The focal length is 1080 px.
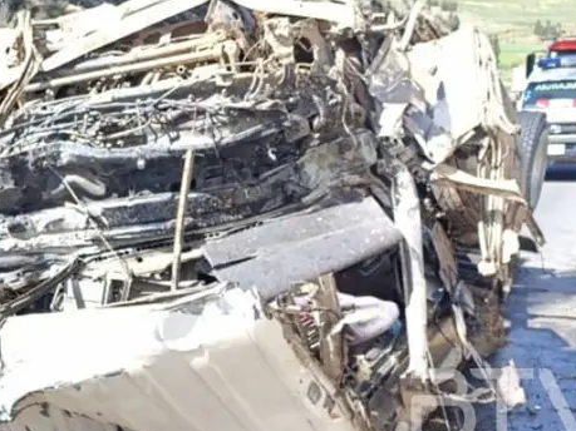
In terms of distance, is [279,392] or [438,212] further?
[438,212]

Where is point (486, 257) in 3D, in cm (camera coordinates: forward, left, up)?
(515, -92, -20)

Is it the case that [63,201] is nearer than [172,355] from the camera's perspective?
No

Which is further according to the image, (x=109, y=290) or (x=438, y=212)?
(x=438, y=212)

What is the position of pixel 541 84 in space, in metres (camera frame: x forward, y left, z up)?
(18.26, -4.15, 2.16)

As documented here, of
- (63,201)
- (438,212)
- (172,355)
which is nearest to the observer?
(172,355)

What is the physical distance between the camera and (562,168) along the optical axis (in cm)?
1837

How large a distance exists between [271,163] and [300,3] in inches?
30.5

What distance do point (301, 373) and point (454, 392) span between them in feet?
4.94

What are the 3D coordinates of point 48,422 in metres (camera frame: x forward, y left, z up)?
(4.41, 0.99, -0.86)

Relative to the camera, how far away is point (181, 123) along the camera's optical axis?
13.8 ft

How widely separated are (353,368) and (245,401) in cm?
52

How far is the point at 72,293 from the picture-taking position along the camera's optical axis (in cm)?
413

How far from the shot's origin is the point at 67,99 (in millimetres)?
4525

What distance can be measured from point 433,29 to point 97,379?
9.07 feet

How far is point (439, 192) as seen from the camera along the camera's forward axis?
16.1 ft

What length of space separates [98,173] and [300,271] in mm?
964

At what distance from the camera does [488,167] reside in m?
5.07

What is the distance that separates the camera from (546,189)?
49.9 feet

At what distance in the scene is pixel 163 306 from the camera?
366cm

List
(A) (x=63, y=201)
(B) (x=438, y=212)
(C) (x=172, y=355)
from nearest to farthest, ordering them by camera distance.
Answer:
(C) (x=172, y=355)
(A) (x=63, y=201)
(B) (x=438, y=212)

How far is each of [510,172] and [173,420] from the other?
2.17 metres

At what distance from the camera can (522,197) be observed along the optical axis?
4889mm
